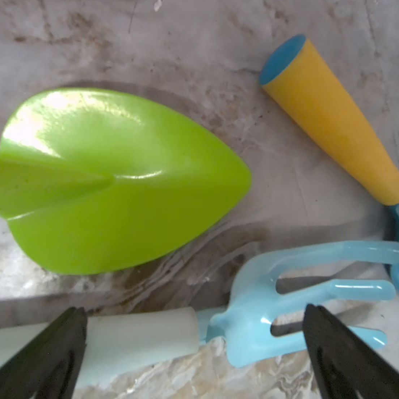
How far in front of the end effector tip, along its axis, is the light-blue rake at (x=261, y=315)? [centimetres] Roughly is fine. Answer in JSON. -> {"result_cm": 2}
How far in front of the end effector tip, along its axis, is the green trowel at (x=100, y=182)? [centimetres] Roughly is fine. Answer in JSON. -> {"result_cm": 3}
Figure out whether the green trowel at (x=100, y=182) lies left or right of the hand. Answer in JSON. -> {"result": "left"}
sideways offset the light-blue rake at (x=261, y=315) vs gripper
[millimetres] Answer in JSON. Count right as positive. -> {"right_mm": 33}
